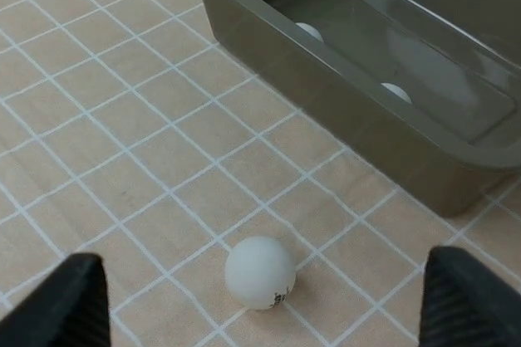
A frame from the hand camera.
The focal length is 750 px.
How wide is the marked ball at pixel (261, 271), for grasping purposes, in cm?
Approximately 4.0 cm
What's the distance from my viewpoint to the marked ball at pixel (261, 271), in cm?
Approximately 40.7 cm
